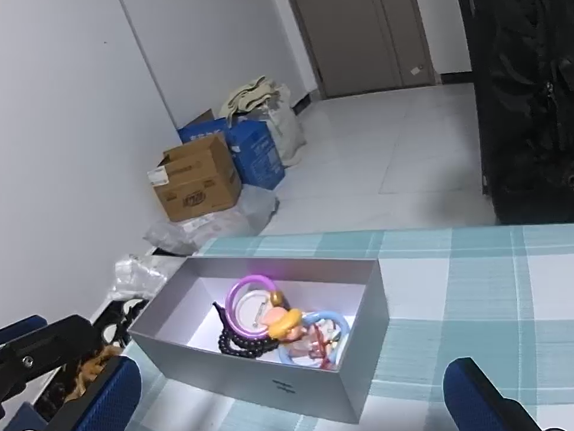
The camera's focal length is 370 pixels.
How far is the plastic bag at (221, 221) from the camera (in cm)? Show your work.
Physical span ≈ 46.2 cm
Edge pixels: (159, 248), (277, 198)
Apparent span = sqrt((277 - 159)^2 + (248 - 198)^2) = 128 px
Depth = focal length * physical span / apparent span = 370 * 46.2 / 128 = 133.5 cm
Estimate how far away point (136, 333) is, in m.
0.260
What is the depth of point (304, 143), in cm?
179.3
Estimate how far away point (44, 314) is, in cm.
88.7
